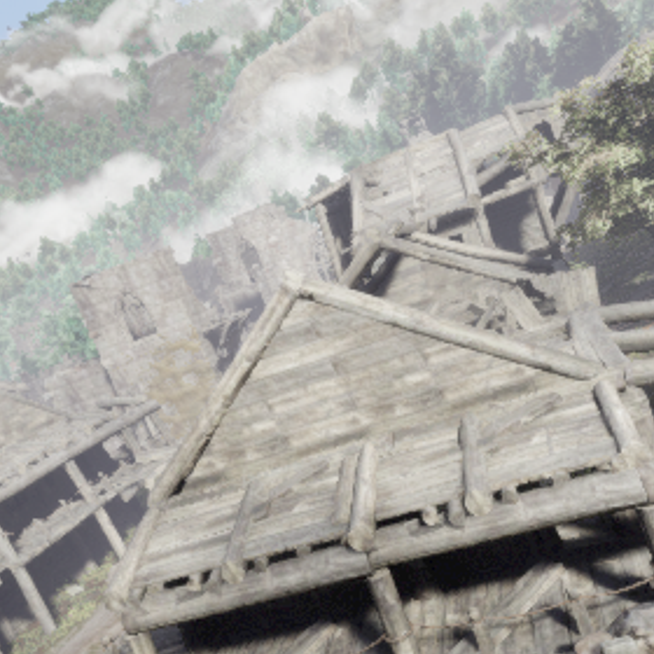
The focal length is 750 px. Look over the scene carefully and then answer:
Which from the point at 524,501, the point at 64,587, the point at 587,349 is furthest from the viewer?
the point at 64,587

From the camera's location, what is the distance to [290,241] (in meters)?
67.4

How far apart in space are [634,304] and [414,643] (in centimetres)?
918

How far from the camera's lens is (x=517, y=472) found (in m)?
10.8

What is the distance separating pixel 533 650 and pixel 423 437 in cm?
398

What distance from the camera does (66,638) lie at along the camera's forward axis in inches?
898

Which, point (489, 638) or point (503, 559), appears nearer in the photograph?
point (489, 638)

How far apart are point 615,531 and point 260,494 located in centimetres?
634

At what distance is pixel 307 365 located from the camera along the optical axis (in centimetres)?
1329

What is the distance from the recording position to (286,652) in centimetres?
1289

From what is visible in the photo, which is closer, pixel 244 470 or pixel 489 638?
pixel 489 638

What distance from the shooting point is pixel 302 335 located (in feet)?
43.2

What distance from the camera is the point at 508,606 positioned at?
11727mm

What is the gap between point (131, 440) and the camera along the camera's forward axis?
32.6m

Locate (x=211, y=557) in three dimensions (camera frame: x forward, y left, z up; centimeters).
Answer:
(1209, 192, -387)

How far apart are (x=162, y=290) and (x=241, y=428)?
31455 millimetres

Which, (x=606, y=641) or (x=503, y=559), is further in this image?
(x=503, y=559)

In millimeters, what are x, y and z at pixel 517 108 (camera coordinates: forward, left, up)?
(32958, -8091, 8903)

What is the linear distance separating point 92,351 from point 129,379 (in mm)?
8760

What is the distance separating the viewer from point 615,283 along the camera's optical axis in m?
33.3

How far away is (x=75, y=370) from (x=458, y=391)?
1506 inches

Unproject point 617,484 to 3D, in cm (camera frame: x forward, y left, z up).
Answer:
(1021, -414, -226)

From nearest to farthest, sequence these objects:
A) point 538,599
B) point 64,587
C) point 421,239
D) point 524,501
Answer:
1. point 524,501
2. point 538,599
3. point 421,239
4. point 64,587
